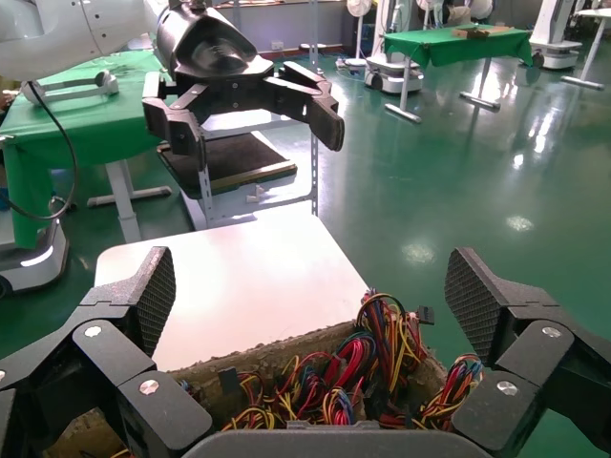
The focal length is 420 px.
Prompt: depth from camera for the point at (375, 203)
1) 6.52 meters 2) 2.20 meters 3) 3.79 meters
Response: 2

Prompt: distance from camera to the point at (346, 354)?
1) 0.43 meters 2) 1.57 meters 3) 0.82 meters 4) 3.00 meters
Response: 1

Prompt: Does the camera see the point at (385, 174) from a shorter distance than the point at (73, 140)?
1) No 2) Yes
Response: 1

Prompt: how much deeper in the frame is the point at (419, 125) than the point at (432, 202)
1) 0.95 meters 2) 0.67 meters 3) 1.36 meters 4) 1.93 meters
Response: 1

Prompt: At what distance from the camera does the point at (213, 309) appear?
1) 1.11 meters 2) 0.79 meters 3) 2.20 meters 4) 1.57 meters
Response: 2

Prompt: Could you tell me how far apart the point at (385, 174) and the point at (432, 202) really are?
1) 0.84 meters 2) 0.38 meters
Response: 2

